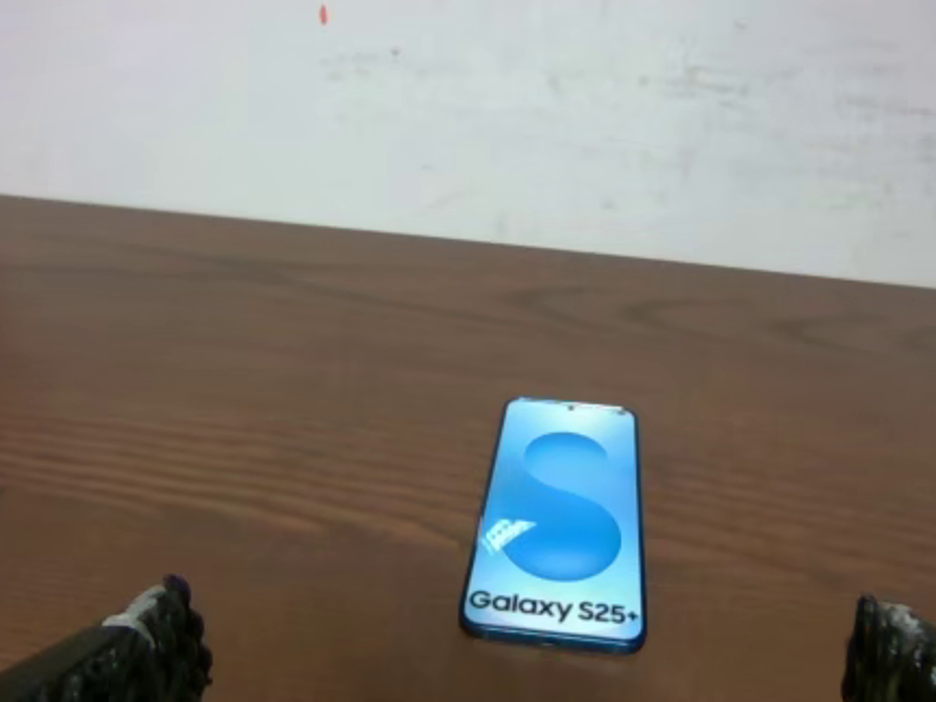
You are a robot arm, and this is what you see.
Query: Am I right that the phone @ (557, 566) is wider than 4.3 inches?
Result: no
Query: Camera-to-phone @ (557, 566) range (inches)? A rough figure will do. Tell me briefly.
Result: Estimated at 12 inches.
